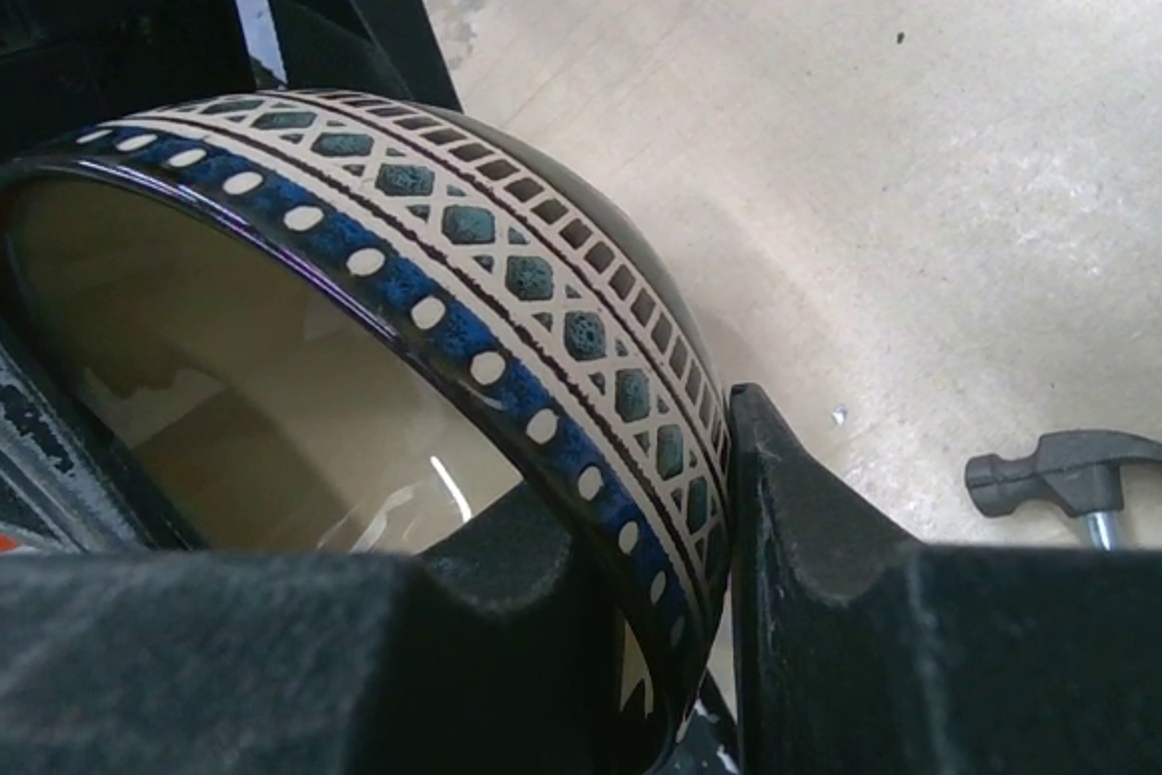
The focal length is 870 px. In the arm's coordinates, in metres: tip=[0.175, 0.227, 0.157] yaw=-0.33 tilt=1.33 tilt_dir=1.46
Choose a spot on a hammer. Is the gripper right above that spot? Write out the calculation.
Hammer: pixel (1064, 475)
Going straight down, the gripper lands at: (995, 481)
Gap right in the image ≈ 0.019 m
Gap up in the image ≈ 0.000 m
Image right, in the arm's axes = (cos(yaw), sin(yaw)) = (cos(-0.33), sin(-0.33)) = (0.946, -0.324)
Image up, in the arm's axes = (-sin(yaw), cos(yaw)) = (0.324, 0.946)
Move = gap right × image right + gap up × image up = 0.019 × (0.946, -0.324) + 0.000 × (0.324, 0.946) = (0.018, -0.006) m
Target = tip + move = (0.175, 0.227) + (0.018, -0.006) = (0.193, 0.221) m
Distance to move = √(0.018² + (-0.006)²) = 0.019 m
Lined up (within 0.02 m)? 0.019 < 0.02, so yes
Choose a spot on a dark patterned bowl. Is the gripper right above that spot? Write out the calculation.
Dark patterned bowl: pixel (309, 429)
Going straight down, the gripper lands at: (995, 481)
Gap right in the image ≈ -0.059 m
Gap up in the image ≈ -0.002 m
Image right, in the arm's axes = (cos(yaw), sin(yaw)) = (cos(-0.33), sin(-0.33)) = (0.946, -0.324)
Image up, in the arm's axes = (-sin(yaw), cos(yaw)) = (0.324, 0.946)
Move = gap right × image right + gap up × image up = -0.059 × (0.946, -0.324) + (-0.002) × (0.324, 0.946) = (-0.056, 0.017) m
Target = tip + move = (0.175, 0.227) + (-0.056, 0.017) = (0.119, 0.244) m
Distance to move = √((-0.056)² + 0.017²) = 0.059 m
Lined up (within 0.02 m)? 0.059 ≥ 0.02, so no
